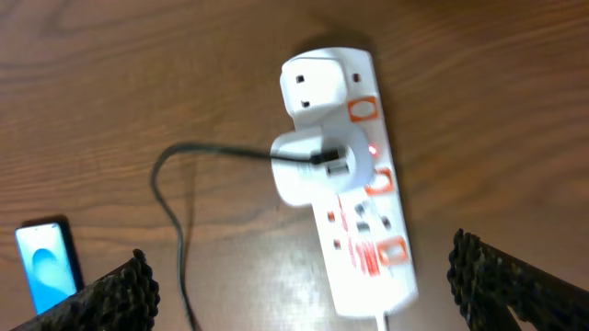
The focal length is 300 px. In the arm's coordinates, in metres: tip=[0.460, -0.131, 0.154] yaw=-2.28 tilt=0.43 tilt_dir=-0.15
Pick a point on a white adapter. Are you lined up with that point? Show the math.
White adapter: pixel (348, 187)
Going straight down, the gripper lands at: (335, 198)
Error right in the image ≈ 0.011 m
Error up in the image ≈ 0.013 m
Image right, in the arm's axes = (cos(yaw), sin(yaw)) = (cos(-2.28), sin(-2.28)) = (-0.651, -0.759)
Image up, in the arm's axes = (-sin(yaw), cos(yaw)) = (0.759, -0.651)
Move = error right · image right + error up · image up = 0.011 · (-0.651, -0.759) + 0.013 · (0.759, -0.651) = (0.003, -0.017) m
Goal = tip + move = (0.460, -0.131) + (0.003, -0.017) = (0.463, -0.148) m
Distance to move = √(0.003² + (-0.017)²) = 0.017 m
Lined up (within 0.02 m)? 0.017 < 0.02, so yes
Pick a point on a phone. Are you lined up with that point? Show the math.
Phone: pixel (43, 234)
Going straight down, the gripper lands at: (335, 198)
Error right in the image ≈ -0.329 m
Error up in the image ≈ -0.061 m
Image right, in the arm's axes = (cos(yaw), sin(yaw)) = (cos(-2.28), sin(-2.28)) = (-0.651, -0.759)
Image up, in the arm's axes = (-sin(yaw), cos(yaw)) = (0.759, -0.651)
Move = error right · image right + error up · image up = -0.329 · (-0.651, -0.759) + (-0.061) · (0.759, -0.651) = (0.168, 0.289) m
Goal = tip + move = (0.460, -0.131) + (0.168, 0.289) = (0.628, 0.158) m
Distance to move = √(0.168² + 0.289²) = 0.334 m
Lined up (within 0.02 m)? 0.334 ≥ 0.02, so no
